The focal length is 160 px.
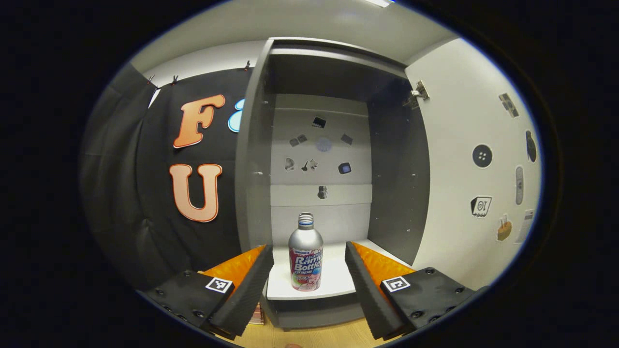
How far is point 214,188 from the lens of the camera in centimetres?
60.4

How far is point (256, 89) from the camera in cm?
19.0

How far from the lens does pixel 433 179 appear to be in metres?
0.251

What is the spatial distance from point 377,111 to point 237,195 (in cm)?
53.4

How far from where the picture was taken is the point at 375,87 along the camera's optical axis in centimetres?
39.4

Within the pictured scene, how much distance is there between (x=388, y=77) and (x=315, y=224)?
1.867 ft

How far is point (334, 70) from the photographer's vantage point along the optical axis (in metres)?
0.315

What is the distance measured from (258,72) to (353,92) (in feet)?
1.314

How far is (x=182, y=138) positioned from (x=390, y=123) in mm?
927

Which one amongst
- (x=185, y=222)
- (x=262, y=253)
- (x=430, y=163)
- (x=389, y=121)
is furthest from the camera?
(x=185, y=222)

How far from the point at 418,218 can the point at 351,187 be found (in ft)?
0.872

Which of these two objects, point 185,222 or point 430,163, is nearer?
point 430,163

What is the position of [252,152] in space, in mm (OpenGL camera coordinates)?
(-86, 43, -225)

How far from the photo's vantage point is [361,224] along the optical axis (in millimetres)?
528

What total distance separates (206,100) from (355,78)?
753 mm

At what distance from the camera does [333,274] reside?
30.8 centimetres

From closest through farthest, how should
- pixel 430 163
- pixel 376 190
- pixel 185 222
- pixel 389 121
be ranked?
pixel 430 163, pixel 389 121, pixel 376 190, pixel 185 222

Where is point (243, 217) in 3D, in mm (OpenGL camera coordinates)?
(-90, -64, -195)

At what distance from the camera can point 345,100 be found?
0.544m

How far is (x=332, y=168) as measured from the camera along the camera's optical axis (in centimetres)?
52.4

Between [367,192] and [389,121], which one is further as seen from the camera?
[367,192]

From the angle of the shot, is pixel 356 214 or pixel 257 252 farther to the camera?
pixel 356 214

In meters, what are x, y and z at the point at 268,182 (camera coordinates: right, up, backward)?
(-0.116, -0.019, -0.436)
